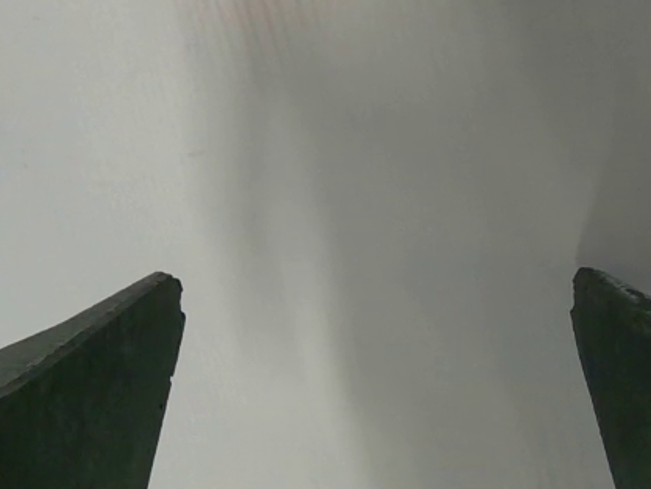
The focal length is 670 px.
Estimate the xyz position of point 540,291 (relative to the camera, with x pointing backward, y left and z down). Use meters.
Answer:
(-0.154, -0.050, 0.011)

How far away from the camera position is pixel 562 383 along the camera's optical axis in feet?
0.518

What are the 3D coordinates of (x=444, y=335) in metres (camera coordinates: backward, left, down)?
(-0.171, -0.031, 0.023)

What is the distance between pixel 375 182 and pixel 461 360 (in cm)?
5.0

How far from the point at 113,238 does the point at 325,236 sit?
0.277 ft

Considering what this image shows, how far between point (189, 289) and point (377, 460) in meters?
0.078

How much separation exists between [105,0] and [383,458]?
15.6 cm

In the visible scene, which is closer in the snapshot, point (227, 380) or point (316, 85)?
point (316, 85)

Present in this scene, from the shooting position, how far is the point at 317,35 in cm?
16.5

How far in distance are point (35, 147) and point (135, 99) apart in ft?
0.177

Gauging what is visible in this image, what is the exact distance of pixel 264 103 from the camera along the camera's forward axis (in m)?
0.180

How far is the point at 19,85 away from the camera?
0.758 feet

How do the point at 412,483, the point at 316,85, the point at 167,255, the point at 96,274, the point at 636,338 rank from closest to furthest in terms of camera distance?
the point at 636,338 < the point at 316,85 < the point at 412,483 < the point at 167,255 < the point at 96,274

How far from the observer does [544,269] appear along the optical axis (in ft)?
0.498

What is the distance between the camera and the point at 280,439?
0.216 meters

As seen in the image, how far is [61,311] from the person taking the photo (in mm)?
257

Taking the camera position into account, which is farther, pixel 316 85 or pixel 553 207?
pixel 316 85

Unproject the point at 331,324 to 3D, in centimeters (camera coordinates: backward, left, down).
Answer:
(-19.0, -0.2, 2.2)

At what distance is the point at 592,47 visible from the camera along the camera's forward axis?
13.1cm

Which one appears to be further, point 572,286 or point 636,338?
point 572,286

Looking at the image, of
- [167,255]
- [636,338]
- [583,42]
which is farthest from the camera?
[167,255]

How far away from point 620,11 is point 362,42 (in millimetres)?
59

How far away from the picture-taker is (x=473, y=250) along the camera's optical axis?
0.524 ft
